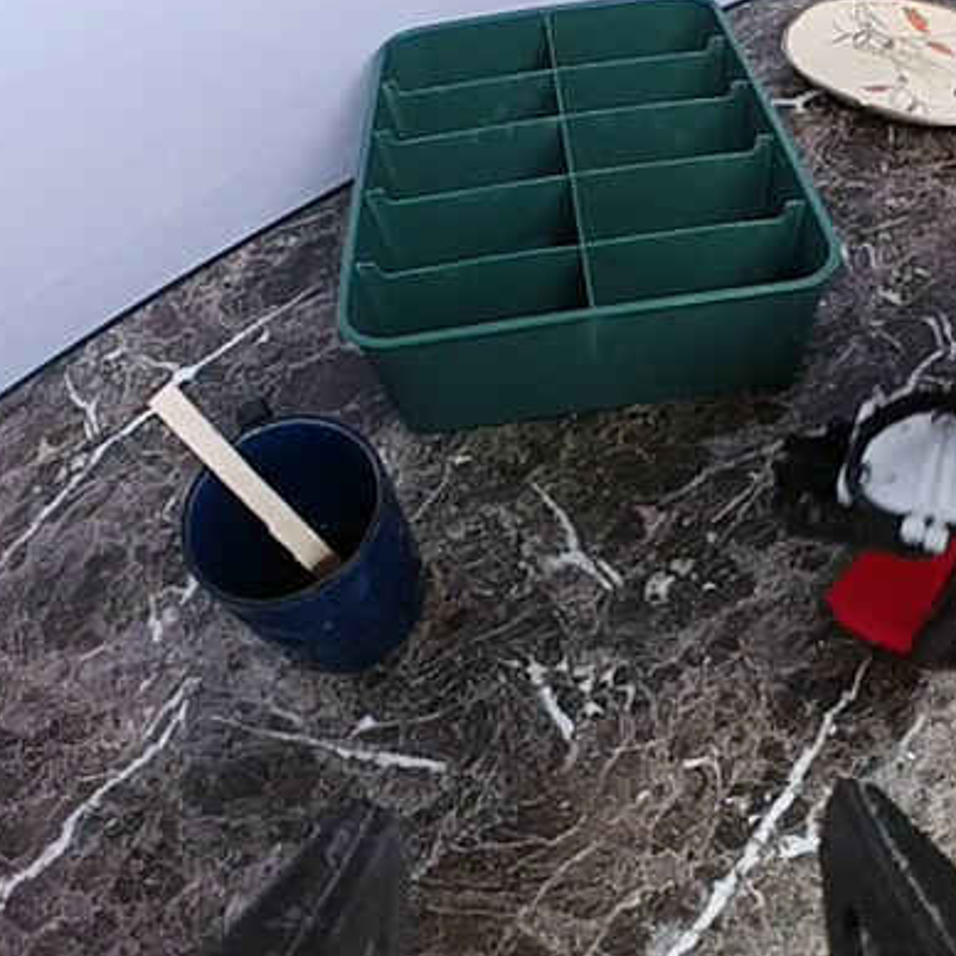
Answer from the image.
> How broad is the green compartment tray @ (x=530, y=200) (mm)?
236 millimeters.
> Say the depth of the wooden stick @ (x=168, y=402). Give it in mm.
320 millimeters.
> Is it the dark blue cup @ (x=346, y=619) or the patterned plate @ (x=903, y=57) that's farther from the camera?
The patterned plate.
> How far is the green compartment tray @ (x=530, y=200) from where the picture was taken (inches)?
18.0 inches.
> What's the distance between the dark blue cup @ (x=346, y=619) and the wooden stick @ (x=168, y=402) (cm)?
11.6 centimeters.
